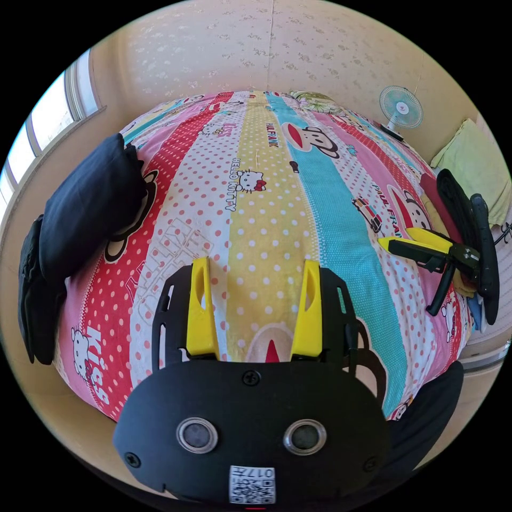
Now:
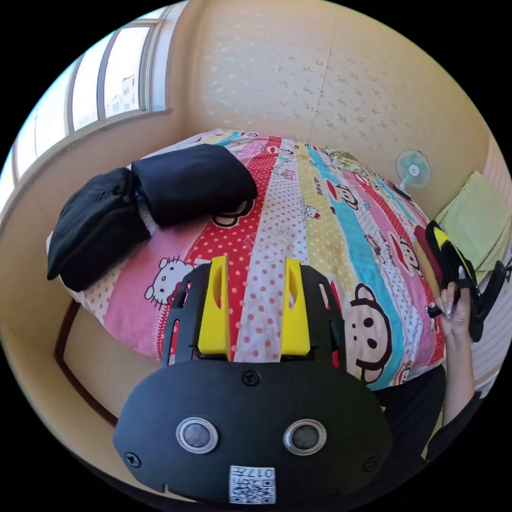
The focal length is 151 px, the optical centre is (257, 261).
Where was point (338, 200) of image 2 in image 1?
[306, 148]
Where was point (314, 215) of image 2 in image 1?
[255, 185]
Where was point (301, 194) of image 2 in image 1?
[236, 154]
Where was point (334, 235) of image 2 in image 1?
[292, 219]
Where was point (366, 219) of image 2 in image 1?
[353, 170]
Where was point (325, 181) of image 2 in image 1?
[285, 126]
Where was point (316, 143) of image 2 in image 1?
[277, 89]
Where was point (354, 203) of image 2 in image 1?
[333, 149]
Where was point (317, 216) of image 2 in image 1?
[259, 186]
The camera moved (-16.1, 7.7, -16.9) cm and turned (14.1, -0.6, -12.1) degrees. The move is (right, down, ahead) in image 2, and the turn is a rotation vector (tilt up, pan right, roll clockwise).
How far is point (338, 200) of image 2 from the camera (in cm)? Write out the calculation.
Match in image 1: (306, 148)
Lens distortion: too large to triangulate
Estimated depth ≈ 57.5 cm
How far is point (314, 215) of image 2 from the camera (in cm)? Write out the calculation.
Match in image 1: (255, 185)
Lens distortion: too large to triangulate
Estimated depth ≈ 45.0 cm
